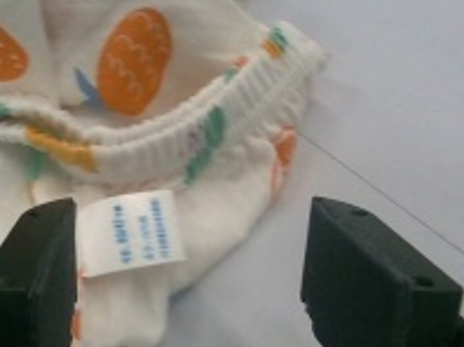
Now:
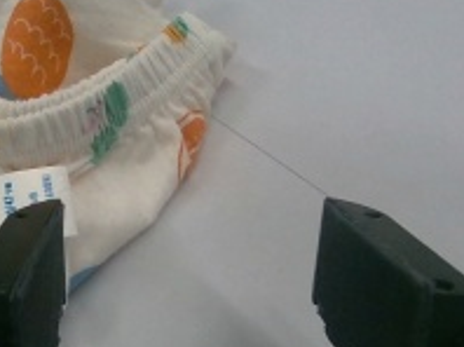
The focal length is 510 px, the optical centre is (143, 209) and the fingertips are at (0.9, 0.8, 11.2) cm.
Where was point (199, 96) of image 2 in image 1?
[292, 112]
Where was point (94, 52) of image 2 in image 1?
[190, 65]
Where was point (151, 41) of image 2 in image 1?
[249, 55]
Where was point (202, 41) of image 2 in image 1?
[299, 54]
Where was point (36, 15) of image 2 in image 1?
[140, 33]
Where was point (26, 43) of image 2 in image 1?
[127, 60]
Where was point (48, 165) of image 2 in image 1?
[148, 187]
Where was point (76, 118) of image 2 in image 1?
[176, 143]
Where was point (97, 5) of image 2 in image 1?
[198, 19]
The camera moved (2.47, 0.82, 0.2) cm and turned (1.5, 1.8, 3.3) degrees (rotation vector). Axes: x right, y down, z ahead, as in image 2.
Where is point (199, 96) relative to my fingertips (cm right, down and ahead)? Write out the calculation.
Same point in image 1: (292, 112)
Lens distortion: small
Corrected for the turn = (292, 112) rotated by (-1.5, -1.8, -3.3) degrees = (269, 119)
Shift in x = 269 - 199 = 70 px
Pixels from centre = 269 - 143 = 126 px
Depth = (focal length × move right - pixels from centre × move ahead) / shift = (510 × 2.47 - 126 × 0.2) / 70 = (1259.7 - 25.2) / 70 = 1234.5 / 70 = 17.6 cm
Right of the camera = (x - centre x) × depth / focal length = (199 - 143) × 17.6 / 510 = 1.9 cm
Down from the camera = (y - centre y) × depth / focal length = (96 - 209) × 17.6 / 510 = -3.9 cm
From the fingertips = (right, down, depth) - fingertips = (1.9, -3.9, 17.6) - (0.9, 0.8, 11.2) = (1.0, -4.7, 6.4) cm
Between the fingers? no
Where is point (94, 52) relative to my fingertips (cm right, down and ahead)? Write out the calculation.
Same point in image 1: (190, 65)
Lens distortion: small
Corrected for the turn = (190, 65) rotated by (-1.5, -1.8, -3.3) degrees = (166, 78)
Shift in x = 166 - 94 = 72 px
Pixels from centre = 166 - 143 = 23 px
Depth = (focal length × move right - pixels from centre × move ahead) / shift = (510 × 2.47 - 23 × 0.2) / 72 = (1259.7 - 4.6) / 72 = 1255.1 / 72 = 17.4 cm
Right of the camera = (x - centre x) × depth / focal length = (94 - 143) × 17.4 / 510 = -1.7 cm
Down from the camera = (y - centre y) × depth / focal length = (52 - 209) × 17.4 / 510 = -5.4 cm
From the fingertips = (right, down, depth) - fingertips = (-1.7, -5.4, 17.4) - (0.9, 0.8, 11.2) = (-2.6, -6.2, 6.2) cm
Between the fingers? no
